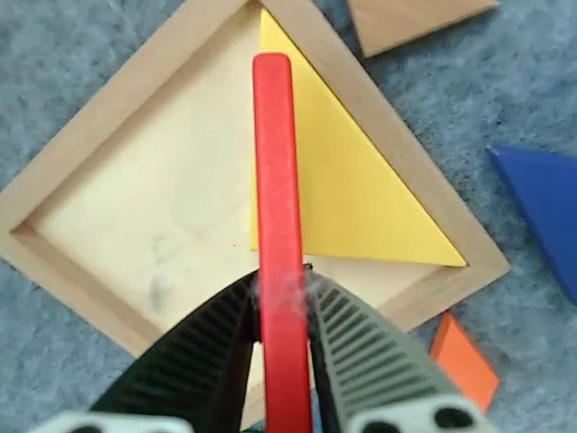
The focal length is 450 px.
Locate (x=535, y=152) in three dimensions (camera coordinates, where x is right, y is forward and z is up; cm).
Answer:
(7.1, 13.0, 1.8)

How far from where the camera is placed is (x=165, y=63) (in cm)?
11.8

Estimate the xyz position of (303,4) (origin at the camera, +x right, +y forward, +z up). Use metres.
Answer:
(0.004, 0.111, 0.052)

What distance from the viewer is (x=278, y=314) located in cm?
9.9

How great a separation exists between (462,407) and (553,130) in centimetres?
9.4

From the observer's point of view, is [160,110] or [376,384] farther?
[160,110]

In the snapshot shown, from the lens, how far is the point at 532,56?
0.405 feet

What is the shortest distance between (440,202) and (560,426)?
0.126m

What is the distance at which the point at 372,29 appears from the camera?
113mm

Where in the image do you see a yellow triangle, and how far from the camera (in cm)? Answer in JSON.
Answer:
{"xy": [348, 186], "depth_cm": 13.2}

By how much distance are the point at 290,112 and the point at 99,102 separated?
0.185 feet

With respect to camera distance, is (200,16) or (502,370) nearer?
(200,16)

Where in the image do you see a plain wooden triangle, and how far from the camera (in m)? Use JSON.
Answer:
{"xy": [409, 5], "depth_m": 0.110}

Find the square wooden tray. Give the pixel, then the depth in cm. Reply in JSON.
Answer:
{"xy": [98, 146], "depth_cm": 12.9}

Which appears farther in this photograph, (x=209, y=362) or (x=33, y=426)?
(x=33, y=426)

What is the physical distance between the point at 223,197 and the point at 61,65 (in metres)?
0.057

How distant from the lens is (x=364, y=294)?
0.155m

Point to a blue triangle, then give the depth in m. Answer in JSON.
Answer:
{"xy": [570, 206], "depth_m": 0.133}

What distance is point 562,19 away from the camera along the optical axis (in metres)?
0.119

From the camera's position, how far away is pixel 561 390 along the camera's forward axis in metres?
0.178

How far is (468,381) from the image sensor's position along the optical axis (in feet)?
0.544
